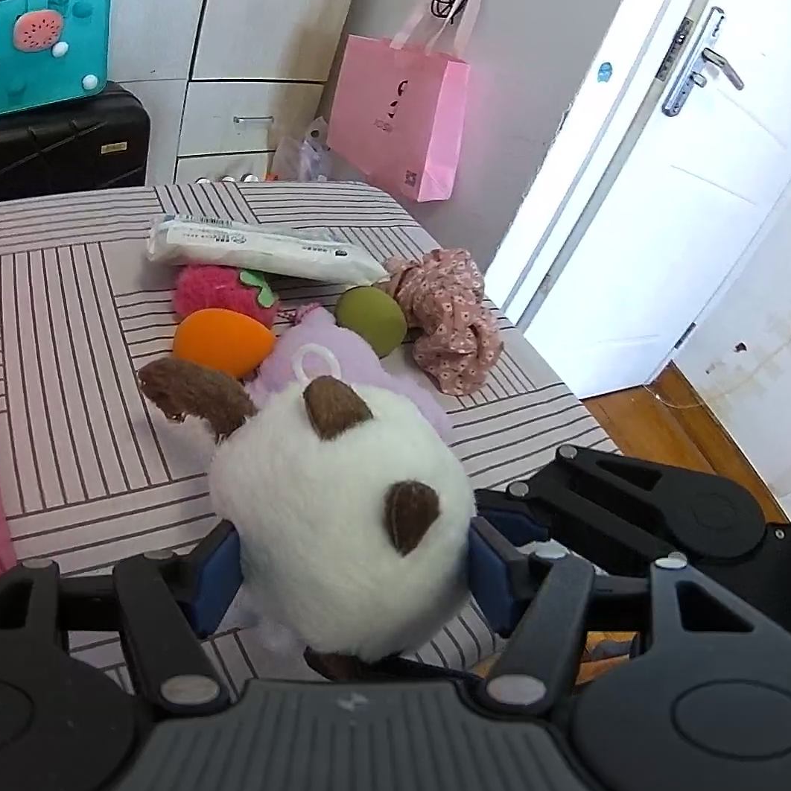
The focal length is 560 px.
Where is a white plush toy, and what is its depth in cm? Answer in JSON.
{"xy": [348, 503], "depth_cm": 12.8}
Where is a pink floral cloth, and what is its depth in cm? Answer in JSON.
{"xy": [439, 288], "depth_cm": 31.7}
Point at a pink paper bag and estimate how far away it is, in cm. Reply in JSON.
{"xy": [398, 113], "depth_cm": 87.1}
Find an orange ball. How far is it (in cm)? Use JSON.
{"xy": [216, 338], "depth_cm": 25.9}
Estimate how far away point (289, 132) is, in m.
1.184
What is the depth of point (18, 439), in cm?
22.3
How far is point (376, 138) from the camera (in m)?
0.921
